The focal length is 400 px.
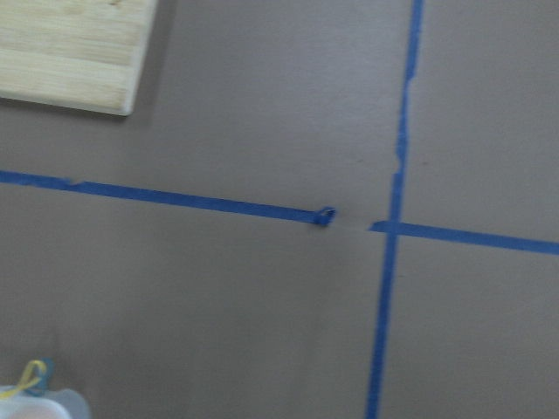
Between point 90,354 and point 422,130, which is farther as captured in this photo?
point 422,130

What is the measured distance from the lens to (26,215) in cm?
32.5

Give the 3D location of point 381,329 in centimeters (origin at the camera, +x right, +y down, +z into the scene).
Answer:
(8.0, 9.7, 32.3)

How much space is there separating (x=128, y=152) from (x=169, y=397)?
19.8 centimetres

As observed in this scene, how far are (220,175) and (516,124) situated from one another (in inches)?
10.24

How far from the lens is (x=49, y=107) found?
338mm

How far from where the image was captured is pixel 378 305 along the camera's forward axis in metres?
0.33

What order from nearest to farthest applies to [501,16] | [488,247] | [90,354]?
[90,354]
[488,247]
[501,16]

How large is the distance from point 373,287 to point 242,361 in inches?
4.71

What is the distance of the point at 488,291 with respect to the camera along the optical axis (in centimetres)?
33.0

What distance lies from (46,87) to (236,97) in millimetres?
151

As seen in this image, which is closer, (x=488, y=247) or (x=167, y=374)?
(x=167, y=374)

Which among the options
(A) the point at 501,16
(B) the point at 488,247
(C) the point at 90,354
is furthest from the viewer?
(A) the point at 501,16

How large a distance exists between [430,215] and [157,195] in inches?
8.91

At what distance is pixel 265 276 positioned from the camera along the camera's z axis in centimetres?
32.6

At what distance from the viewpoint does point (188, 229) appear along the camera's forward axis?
0.33 m

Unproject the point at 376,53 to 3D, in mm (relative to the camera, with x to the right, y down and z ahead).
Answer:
(84, -136, 356)

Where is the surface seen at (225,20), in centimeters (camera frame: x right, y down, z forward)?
(-4.8, -16.5, 35.5)

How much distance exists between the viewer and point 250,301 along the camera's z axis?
322mm

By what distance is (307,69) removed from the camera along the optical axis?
351 mm

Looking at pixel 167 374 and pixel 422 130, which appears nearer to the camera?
pixel 167 374

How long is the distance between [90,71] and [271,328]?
0.25 meters

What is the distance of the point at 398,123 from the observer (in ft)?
1.14
